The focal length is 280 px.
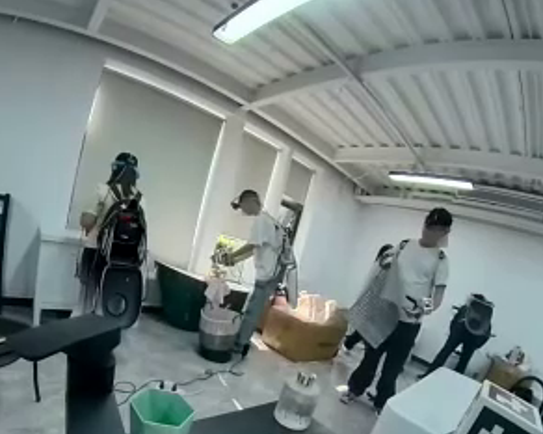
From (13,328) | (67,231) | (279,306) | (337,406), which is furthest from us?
(279,306)

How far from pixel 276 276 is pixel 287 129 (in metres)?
2.232

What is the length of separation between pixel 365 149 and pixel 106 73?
136.21 inches

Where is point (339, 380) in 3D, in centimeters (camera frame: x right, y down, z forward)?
(74.9, 159.2, 250.3)

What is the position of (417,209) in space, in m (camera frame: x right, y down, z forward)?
(2.515, -0.230, 4.880)

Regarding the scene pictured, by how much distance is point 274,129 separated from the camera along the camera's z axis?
13.671ft

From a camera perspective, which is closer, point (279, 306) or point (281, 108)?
point (279, 306)

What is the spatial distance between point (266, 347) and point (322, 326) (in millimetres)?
665

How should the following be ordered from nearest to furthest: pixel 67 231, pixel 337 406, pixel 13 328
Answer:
pixel 13 328 → pixel 337 406 → pixel 67 231

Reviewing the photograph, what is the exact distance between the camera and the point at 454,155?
3.378m

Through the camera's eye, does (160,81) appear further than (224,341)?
Yes

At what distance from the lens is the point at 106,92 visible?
2.666 meters

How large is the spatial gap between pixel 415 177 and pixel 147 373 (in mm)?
3975

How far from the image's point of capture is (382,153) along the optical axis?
13.564 ft

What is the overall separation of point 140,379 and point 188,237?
212.2 centimetres

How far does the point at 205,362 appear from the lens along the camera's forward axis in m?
2.032

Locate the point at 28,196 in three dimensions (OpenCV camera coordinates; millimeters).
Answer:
(-2173, -353, 2100)

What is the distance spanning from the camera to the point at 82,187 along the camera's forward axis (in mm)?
2535

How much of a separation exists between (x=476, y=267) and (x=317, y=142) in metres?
3.067

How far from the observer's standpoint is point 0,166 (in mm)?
1920

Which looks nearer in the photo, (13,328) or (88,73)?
(13,328)

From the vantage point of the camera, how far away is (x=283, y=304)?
10.382 ft

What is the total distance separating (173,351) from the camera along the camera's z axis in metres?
2.072
